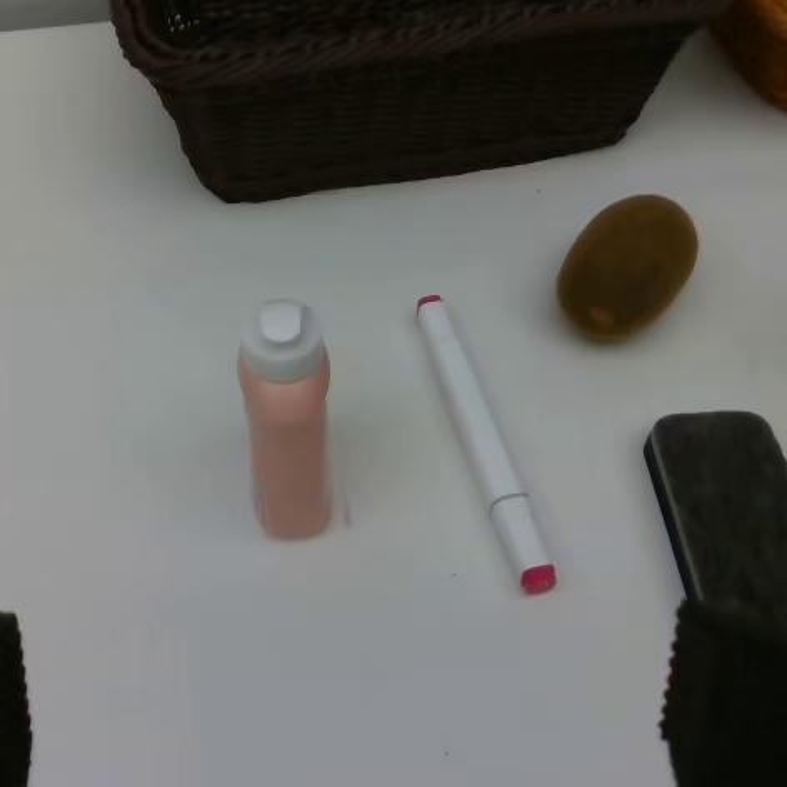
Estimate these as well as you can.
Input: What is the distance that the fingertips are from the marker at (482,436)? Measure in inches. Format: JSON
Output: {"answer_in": 12.9}
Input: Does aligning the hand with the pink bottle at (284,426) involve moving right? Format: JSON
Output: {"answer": false}
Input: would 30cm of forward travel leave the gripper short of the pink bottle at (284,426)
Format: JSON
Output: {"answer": false}
